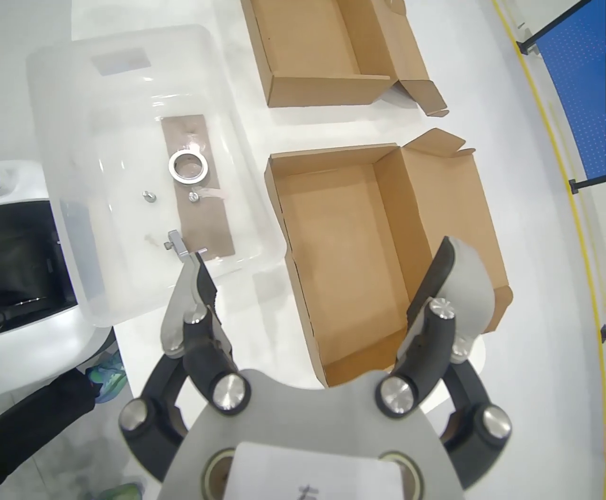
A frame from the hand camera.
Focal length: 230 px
Question: Along the viewing direction, how far away is the small metal bracket seen at x=176, y=243?
Answer: 0.289 m

Question: what depth is point x=146, y=269 at
Answer: 0.286 m

Question: distance camera point x=514, y=174
Answer: 1.743 m

Question: closer one? point x=479, y=14 / point x=117, y=82
Answer: point x=117, y=82

Question: How much distance separates the camera from point x=75, y=110?
Answer: 0.268 m

